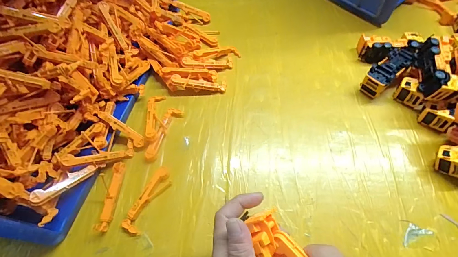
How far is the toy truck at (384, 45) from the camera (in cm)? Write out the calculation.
Edges: (356, 44), (423, 42)
True span ~ 12.4 cm
Apparent span = sqrt((423 - 356)**2 + (44 - 42)**2) = 67 px
Focal length ~ 250 px
Distance = focal length * true span / apparent span = 250 * 12.4 / 67 = 46.3 cm
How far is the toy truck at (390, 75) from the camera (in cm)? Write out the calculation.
Edges: (361, 92), (411, 51)
True span ~ 11.3 cm
Apparent span = sqrt((411 - 361)**2 + (92 - 51)**2) = 65 px
Distance = focal length * true span / apparent span = 250 * 11.3 / 65 = 43.5 cm
